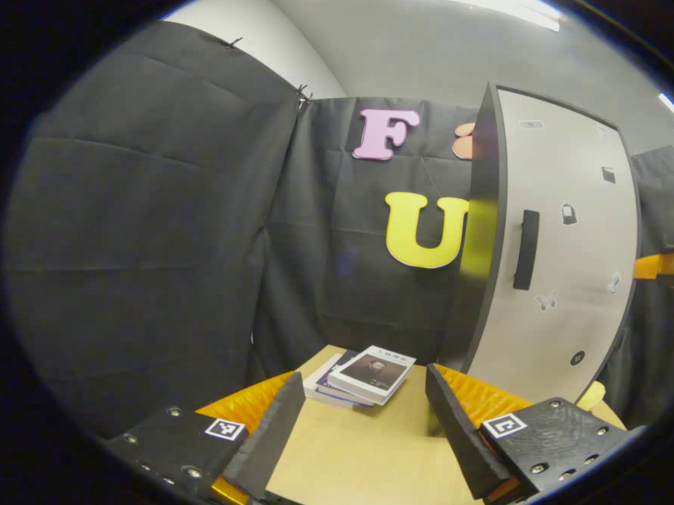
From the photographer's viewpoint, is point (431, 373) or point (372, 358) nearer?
point (431, 373)

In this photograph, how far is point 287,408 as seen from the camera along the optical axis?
114 millimetres

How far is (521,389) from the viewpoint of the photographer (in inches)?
12.76

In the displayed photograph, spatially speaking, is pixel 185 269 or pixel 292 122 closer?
pixel 185 269

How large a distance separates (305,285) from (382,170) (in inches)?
25.95

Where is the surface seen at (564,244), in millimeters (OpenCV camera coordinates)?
(421, -17, 303)

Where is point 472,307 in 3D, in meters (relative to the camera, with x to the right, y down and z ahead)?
(0.274, 0.129, 0.429)

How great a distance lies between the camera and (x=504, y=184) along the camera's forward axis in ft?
1.133

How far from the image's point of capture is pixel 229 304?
0.879 metres

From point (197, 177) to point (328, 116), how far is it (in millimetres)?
763

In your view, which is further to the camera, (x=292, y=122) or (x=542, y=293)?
(x=292, y=122)

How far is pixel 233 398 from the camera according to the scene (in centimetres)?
10.5

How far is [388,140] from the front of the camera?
1.015 meters

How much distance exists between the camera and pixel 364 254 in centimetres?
98.3

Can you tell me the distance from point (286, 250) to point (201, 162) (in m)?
0.553

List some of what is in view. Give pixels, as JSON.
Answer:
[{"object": "table", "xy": [364, 464]}]

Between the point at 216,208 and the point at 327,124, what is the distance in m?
0.722

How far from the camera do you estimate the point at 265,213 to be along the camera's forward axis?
104.2cm
